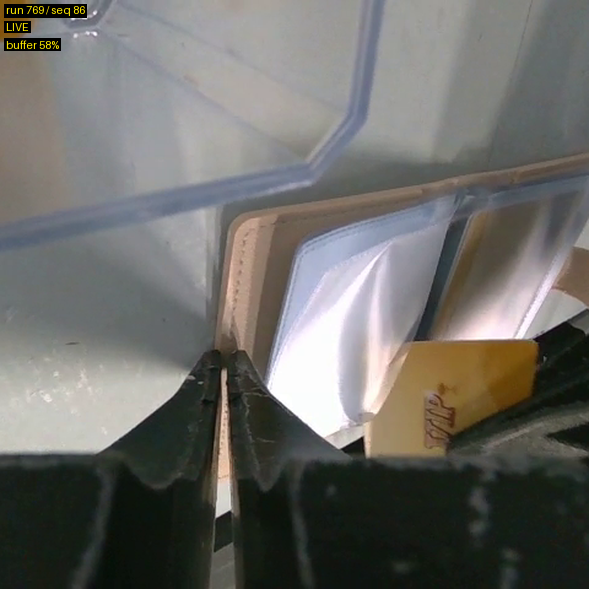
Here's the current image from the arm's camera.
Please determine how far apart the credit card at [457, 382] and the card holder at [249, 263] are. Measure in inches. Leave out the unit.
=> 4
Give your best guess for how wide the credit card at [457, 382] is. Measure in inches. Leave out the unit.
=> 2
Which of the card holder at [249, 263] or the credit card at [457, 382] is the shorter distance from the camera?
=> card holder
